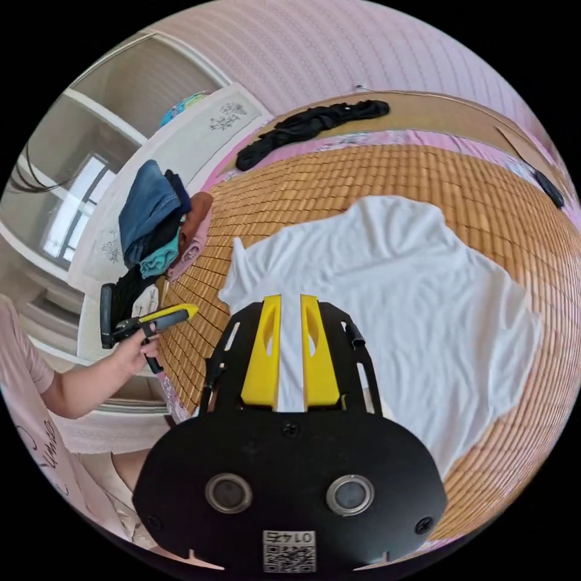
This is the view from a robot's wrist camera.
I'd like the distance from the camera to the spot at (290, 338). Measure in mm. ~244 mm.
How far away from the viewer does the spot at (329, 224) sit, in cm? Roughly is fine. ~27 cm.
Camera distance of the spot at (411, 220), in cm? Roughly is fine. ~20 cm.
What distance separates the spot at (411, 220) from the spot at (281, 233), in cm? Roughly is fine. ~23 cm.
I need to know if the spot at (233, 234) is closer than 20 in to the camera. Yep.
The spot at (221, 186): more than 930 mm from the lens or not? Nope.
